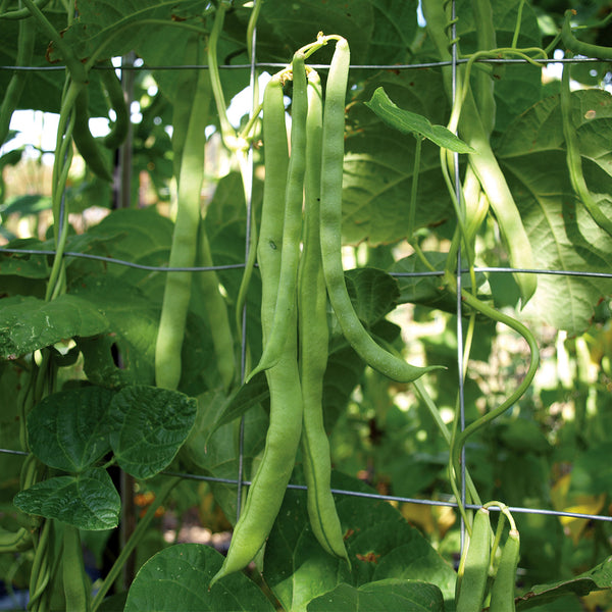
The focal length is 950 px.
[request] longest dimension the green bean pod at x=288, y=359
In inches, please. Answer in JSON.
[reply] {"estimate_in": 8.7}
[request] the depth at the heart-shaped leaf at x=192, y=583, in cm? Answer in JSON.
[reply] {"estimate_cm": 43.7}
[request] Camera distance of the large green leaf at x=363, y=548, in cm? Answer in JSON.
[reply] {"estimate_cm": 47.5}
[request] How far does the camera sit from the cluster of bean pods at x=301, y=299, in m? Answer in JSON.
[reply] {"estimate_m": 0.431}
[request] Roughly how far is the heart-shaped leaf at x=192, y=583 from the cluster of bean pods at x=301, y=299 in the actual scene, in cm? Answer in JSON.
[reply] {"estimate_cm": 14.1}
